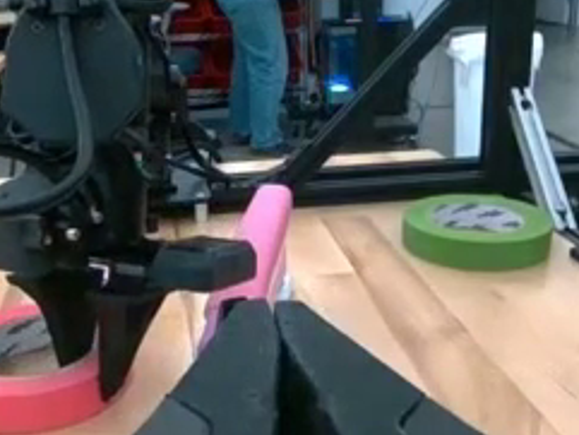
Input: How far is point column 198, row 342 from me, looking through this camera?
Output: approx. 52.1 cm
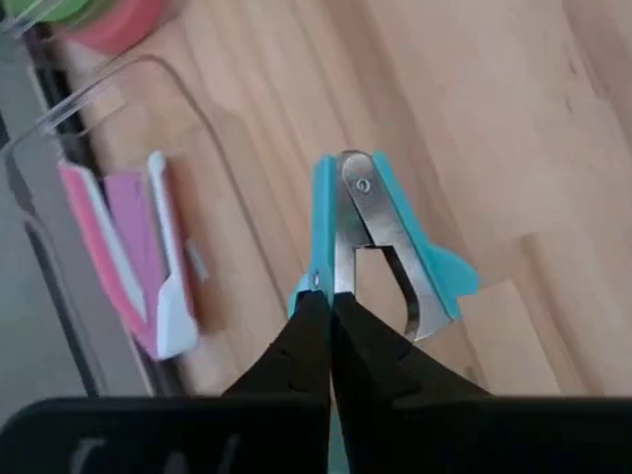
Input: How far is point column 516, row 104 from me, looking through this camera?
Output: approx. 29.7 cm
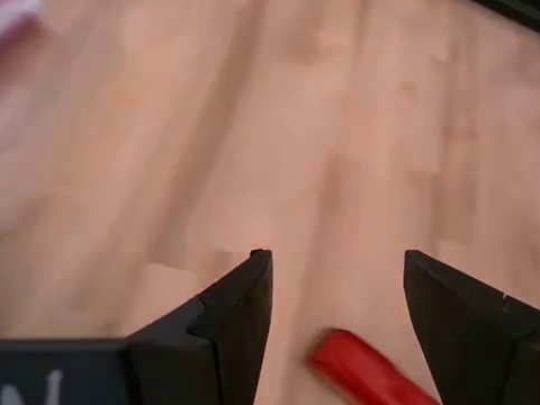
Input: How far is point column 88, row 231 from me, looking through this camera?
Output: approx. 31.3 cm
